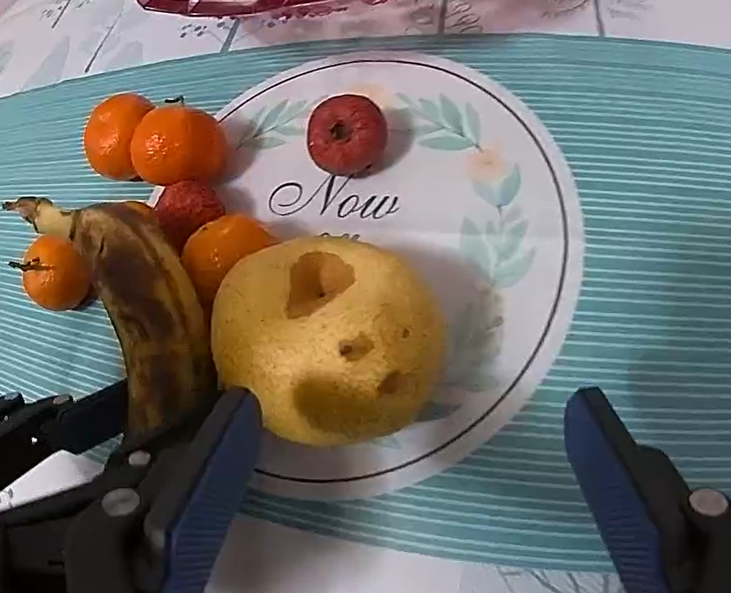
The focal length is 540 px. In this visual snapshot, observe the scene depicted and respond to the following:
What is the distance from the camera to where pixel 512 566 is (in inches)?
6.21

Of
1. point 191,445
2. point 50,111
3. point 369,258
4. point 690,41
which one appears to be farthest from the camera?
point 50,111

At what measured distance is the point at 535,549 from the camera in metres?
0.158

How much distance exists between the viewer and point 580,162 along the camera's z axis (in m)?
0.198

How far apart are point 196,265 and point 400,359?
0.294ft

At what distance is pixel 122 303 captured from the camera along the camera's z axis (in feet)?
0.556

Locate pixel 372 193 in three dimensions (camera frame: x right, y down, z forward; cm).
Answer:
(0.3, -4.3, 21.9)

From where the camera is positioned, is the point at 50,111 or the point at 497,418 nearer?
the point at 497,418

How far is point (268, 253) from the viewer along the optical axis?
6.50 inches

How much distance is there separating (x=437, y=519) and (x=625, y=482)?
10.2cm

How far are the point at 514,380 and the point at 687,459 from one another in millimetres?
69

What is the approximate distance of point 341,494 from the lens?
0.182m

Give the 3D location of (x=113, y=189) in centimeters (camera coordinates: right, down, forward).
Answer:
(-14.1, -5.7, 26.8)

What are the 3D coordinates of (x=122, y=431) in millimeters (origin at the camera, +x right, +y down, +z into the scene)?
(-95, 54, 188)

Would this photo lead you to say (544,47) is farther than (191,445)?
Yes

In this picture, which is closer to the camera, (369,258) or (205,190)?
(369,258)

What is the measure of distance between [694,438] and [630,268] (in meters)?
0.068

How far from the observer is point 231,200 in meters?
0.239

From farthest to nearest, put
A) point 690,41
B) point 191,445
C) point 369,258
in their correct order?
point 690,41 > point 369,258 > point 191,445

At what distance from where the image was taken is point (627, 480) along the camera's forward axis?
3.15 inches

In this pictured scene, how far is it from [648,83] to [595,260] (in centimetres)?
9.4

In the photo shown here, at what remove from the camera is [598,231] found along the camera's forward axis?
187mm

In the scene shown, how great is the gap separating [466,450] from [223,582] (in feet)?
0.356
